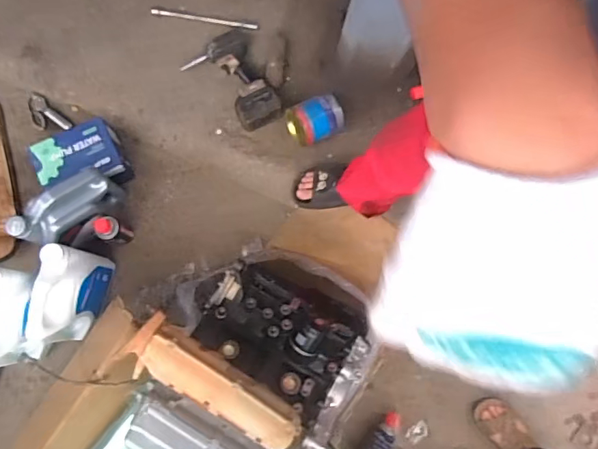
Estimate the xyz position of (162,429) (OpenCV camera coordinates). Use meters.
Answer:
(-0.263, 0.396, 0.911)

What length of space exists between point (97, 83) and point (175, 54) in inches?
9.61

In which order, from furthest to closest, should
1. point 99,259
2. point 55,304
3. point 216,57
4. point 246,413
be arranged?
point 216,57, point 99,259, point 55,304, point 246,413

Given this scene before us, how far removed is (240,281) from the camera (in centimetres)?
107.1

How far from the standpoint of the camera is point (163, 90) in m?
1.37

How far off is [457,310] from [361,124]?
1.24 metres

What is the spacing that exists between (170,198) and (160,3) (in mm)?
579

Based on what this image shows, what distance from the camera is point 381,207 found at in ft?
4.09

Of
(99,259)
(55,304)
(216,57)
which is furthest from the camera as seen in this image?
(216,57)

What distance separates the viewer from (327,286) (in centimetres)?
122.8

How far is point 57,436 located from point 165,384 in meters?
0.29

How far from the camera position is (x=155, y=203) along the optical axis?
1333 millimetres

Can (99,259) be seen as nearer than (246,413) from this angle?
No

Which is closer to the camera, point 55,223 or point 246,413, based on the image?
point 246,413

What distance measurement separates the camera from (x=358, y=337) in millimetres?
1093

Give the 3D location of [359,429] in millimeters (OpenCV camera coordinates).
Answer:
(154, 527, 1238)

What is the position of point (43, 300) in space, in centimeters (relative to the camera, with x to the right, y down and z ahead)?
(-57.2, 16.9, 104.2)

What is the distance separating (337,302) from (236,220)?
363mm

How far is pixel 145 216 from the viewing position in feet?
4.35

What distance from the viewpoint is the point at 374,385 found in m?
1.29

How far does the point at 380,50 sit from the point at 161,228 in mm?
753

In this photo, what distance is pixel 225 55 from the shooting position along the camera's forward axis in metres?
1.33

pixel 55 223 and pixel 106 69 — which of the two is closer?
pixel 55 223
